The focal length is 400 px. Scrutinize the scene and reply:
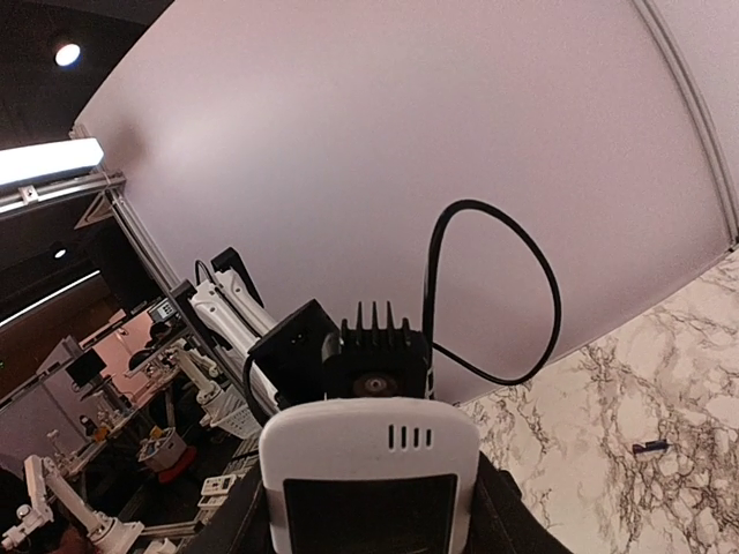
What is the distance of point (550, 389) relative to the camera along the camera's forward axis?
54.9 centimetres

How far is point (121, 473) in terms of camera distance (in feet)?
8.02

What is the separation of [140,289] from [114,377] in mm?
2915

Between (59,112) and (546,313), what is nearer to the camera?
(546,313)

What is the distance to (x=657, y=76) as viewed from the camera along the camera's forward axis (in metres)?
0.48

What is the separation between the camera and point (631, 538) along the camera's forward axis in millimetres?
268

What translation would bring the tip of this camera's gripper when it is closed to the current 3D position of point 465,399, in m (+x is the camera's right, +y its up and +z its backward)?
(0.197, -0.186, -0.615)

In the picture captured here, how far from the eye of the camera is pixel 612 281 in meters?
0.60

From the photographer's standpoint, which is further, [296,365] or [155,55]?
[155,55]

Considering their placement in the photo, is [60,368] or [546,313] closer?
[546,313]

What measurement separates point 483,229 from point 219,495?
2.595ft

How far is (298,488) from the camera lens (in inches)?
3.02

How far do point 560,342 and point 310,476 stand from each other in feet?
2.24

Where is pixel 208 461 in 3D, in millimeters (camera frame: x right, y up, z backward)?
(-1071, -1316, -2455)

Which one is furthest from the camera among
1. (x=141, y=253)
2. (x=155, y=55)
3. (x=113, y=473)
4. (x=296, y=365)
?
(x=113, y=473)

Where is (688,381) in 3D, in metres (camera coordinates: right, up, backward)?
(0.416, -0.136, -0.372)

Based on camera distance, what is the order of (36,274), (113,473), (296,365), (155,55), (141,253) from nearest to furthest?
(296,365), (155,55), (141,253), (113,473), (36,274)

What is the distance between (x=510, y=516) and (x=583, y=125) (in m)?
0.65

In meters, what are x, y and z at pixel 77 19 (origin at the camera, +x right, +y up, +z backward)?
(-1.695, 1.529, -1.620)

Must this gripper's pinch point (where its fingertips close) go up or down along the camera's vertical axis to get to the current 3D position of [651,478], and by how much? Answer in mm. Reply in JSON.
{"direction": "down", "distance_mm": 168}

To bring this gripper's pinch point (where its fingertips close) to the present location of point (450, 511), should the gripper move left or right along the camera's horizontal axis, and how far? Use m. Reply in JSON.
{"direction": "right", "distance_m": 0.018}

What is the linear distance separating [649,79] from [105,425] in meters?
3.59

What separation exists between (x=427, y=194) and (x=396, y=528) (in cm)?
58.5

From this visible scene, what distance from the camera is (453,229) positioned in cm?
63.3

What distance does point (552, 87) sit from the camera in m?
0.53

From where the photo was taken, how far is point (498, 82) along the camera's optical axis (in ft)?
1.79

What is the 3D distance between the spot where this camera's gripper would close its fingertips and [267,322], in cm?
29.6
